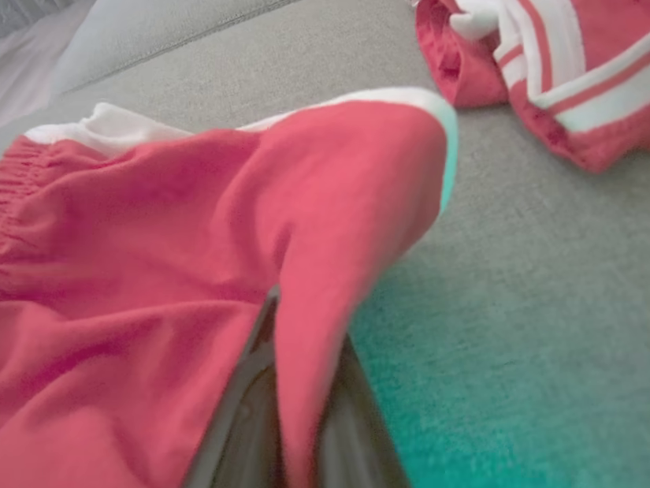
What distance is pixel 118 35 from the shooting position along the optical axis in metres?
0.507

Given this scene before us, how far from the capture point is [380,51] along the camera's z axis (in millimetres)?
217

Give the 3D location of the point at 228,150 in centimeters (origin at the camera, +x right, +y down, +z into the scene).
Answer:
(-2.7, -2.6, 10.8)

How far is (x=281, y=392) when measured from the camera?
0.219 ft

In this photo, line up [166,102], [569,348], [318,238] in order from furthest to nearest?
[166,102] → [569,348] → [318,238]

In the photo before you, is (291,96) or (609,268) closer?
(609,268)

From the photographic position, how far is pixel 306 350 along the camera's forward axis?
0.222ft

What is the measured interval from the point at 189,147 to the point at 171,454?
7.8cm

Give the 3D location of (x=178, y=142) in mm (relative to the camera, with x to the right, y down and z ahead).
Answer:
(-42, -29, 109)

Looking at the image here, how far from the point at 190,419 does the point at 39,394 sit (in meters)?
0.036

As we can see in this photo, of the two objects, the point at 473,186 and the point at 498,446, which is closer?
the point at 498,446

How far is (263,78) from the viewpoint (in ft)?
0.747

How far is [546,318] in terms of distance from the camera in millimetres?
110

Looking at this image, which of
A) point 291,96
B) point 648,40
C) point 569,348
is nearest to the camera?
point 569,348

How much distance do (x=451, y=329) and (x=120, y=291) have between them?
0.306 ft

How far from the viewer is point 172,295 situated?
0.102 meters

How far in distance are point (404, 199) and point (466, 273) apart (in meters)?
0.052

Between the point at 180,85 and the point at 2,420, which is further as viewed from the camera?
the point at 180,85

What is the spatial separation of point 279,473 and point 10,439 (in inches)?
2.49

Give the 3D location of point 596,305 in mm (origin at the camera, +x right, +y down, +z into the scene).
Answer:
(74, 17, 109)

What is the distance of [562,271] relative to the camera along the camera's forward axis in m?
0.117

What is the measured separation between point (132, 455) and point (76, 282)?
0.049m

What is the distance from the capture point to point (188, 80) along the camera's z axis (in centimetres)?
25.5
